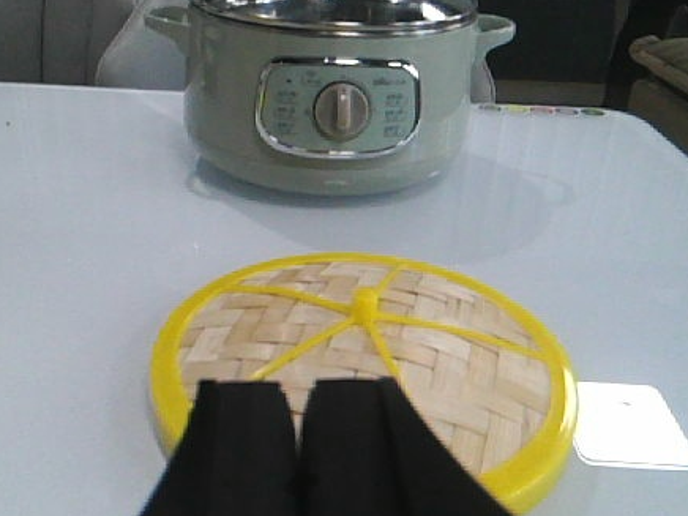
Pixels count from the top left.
Determine the distance from the surface at x=89, y=351 to the surface at x=430, y=209. In centimetres, please.
around 30.8 centimetres
How far does the camera sit from the surface at x=89, y=351 in centimetres?
around 43.0 centimetres
Quick one: depth of the surface at x=430, y=209 in centimetres?
around 63.3 centimetres
Find the depth of the surface at x=643, y=502. In centimetres, please.
around 36.8 centimetres
Compare the depth of the surface at x=576, y=488 and the surface at x=280, y=299; which is closer to the camera?
the surface at x=576, y=488
